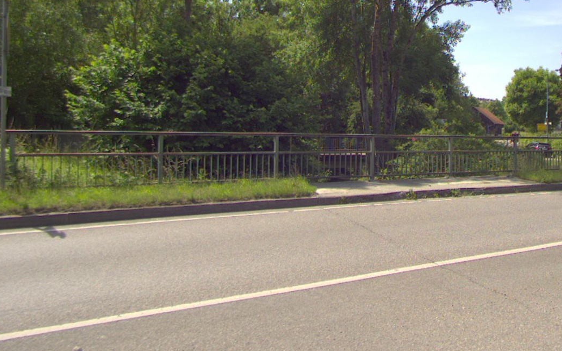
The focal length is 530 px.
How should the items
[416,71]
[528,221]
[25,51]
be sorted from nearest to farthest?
[528,221] → [25,51] → [416,71]

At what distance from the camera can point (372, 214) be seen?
8051 mm

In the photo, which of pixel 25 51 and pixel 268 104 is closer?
pixel 268 104

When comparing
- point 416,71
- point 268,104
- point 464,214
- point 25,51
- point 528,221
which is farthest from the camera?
point 416,71

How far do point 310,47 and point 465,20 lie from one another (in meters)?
7.84

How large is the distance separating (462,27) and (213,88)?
15.8m

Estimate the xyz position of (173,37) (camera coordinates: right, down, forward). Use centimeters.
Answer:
(-275, -342, 1380)

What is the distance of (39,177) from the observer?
8976mm

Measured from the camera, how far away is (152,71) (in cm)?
1275

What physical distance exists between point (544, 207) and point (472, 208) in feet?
4.11

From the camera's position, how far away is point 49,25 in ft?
71.1

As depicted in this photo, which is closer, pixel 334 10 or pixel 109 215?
pixel 109 215

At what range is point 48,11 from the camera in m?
19.1

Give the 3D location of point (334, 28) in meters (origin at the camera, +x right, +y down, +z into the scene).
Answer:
(2.71, -7.09, 26.03)

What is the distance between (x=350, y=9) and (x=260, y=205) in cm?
1596

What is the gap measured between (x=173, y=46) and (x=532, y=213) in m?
9.46

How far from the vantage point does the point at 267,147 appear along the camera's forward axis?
1292cm

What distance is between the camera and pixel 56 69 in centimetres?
2268

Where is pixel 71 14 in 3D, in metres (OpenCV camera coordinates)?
(-8.20, -6.15, 21.51)

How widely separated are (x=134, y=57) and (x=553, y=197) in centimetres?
990

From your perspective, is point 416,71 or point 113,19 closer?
point 416,71

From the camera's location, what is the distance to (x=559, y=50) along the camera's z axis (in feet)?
191

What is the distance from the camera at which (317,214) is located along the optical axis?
8.23 m
